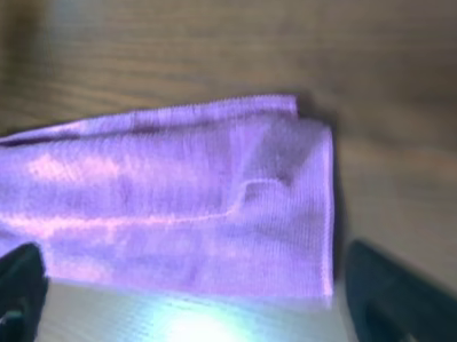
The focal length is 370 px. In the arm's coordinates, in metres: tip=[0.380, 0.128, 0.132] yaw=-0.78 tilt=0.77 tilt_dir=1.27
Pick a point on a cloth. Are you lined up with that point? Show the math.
Cloth: at (171, 198)
Going straight down, the gripper lands at: (280, 246)
Offset right in the image ≈ -0.073 m
Offset up in the image ≈ 0.029 m
Image right, in the arm's axes = (cos(yaw), sin(yaw)) = (cos(-0.78), sin(-0.78)) = (0.711, -0.703)
Image up, in the arm's axes = (-sin(yaw), cos(yaw)) = (0.703, 0.711)
Move = offset right × image right + offset up × image up = -0.073 × (0.711, -0.703) + 0.029 × (0.703, 0.711) = (-0.032, 0.072) m
New position = tip + move = (0.380, 0.128) + (-0.032, 0.072) = (0.348, 0.200) m
Distance to move = √((-0.032)² + 0.072²) = 0.079 m
Lined up (within 0.02 m)? 0.079 ≥ 0.02, so no
